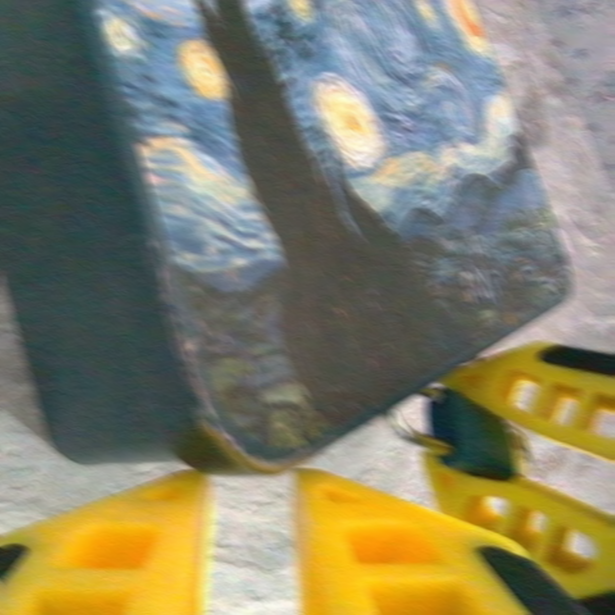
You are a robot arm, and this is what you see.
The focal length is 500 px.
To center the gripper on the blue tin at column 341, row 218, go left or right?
right
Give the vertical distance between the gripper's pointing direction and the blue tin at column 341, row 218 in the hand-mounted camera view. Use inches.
up by 1.8 inches
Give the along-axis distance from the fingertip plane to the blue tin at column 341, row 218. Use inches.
1.1 inches
